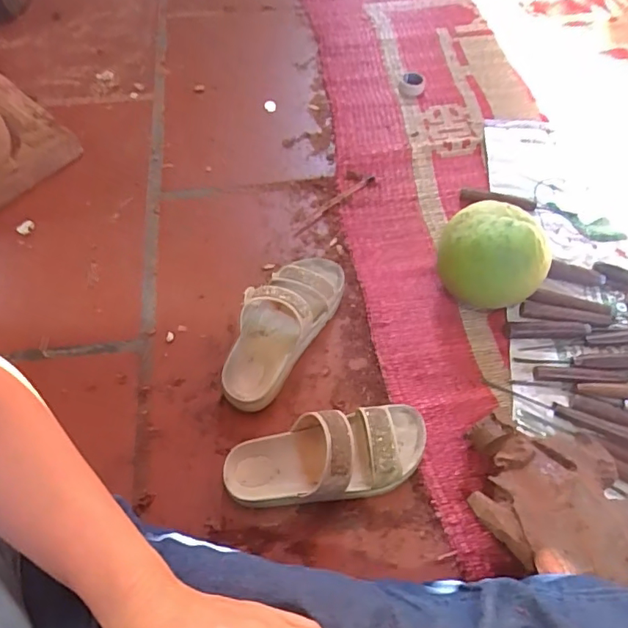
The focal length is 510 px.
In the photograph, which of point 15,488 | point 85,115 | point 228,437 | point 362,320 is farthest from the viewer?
point 85,115

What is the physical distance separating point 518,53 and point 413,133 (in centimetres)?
38.8

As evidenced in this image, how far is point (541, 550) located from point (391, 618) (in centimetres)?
18.8

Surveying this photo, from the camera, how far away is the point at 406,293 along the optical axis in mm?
694

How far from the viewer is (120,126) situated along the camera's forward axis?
869mm

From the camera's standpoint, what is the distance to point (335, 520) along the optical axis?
1.828ft

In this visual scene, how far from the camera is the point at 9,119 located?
78.7cm

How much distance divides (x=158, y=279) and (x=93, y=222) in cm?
14.7

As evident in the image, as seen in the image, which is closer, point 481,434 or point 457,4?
point 481,434

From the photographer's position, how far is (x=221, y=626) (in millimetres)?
290

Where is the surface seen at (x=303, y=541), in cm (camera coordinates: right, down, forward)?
(-1.1, 24.5, 54.8)

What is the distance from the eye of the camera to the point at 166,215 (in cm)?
77.9

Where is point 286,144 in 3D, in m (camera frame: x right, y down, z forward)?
(-0.045, -0.279, 0.838)

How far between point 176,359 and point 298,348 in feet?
0.526

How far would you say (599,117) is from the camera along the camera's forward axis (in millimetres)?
866

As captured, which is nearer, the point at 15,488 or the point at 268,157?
the point at 15,488

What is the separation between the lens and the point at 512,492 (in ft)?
1.612

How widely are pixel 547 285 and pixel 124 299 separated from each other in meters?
0.571

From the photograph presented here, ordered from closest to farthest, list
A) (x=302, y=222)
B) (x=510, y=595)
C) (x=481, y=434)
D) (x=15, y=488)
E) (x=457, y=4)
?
(x=15, y=488), (x=510, y=595), (x=481, y=434), (x=302, y=222), (x=457, y=4)

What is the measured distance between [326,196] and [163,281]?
27.9 centimetres

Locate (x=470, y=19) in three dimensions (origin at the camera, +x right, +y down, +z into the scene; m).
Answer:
(0.311, -0.586, 1.009)

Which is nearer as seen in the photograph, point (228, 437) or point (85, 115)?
point (228, 437)

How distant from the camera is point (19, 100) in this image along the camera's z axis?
0.808m
